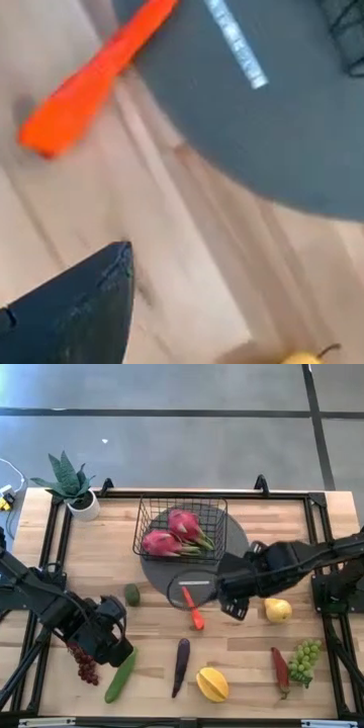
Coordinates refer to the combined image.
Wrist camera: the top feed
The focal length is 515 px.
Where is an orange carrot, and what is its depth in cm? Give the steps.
Position in the image: (104, 65)
Edge pixels: (30, 150), (171, 14)
Size in the image = sqrt((171 - 30)^2 + (150 - 14)^2) = 196 px
Real size: about 13.0 cm
Distance from the camera = focal length * real size / size in the image = 515 * 13.0 / 196 = 34.2 cm
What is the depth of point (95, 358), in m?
0.084
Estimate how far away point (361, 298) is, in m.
0.376
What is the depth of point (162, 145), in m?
0.352
